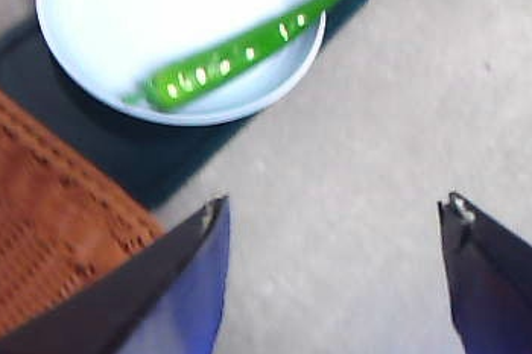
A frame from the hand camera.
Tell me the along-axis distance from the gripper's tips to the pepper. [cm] 36.2 cm
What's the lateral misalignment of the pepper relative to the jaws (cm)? 6.9 cm left
